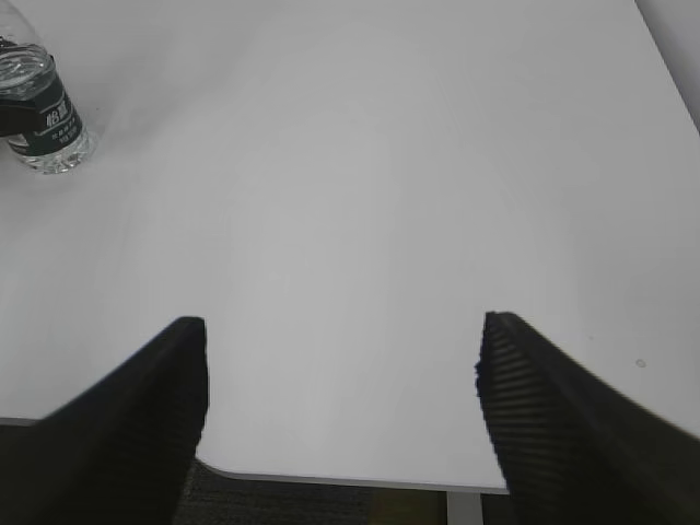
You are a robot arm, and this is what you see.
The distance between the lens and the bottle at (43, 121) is 39.9 centimetres.
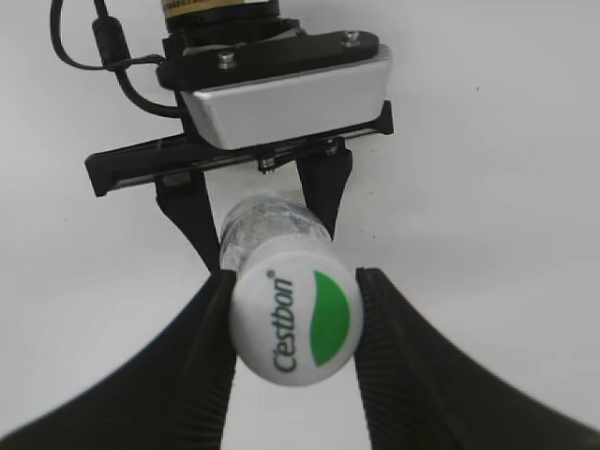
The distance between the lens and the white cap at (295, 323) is 9.5 centimetres.
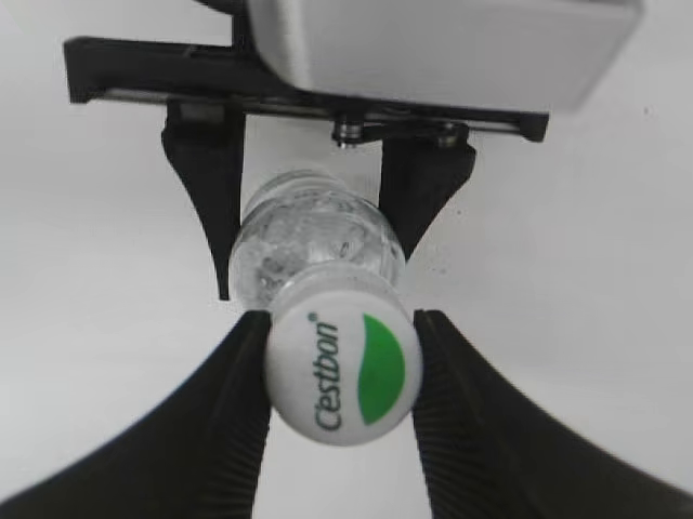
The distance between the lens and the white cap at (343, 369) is 9.5 centimetres.
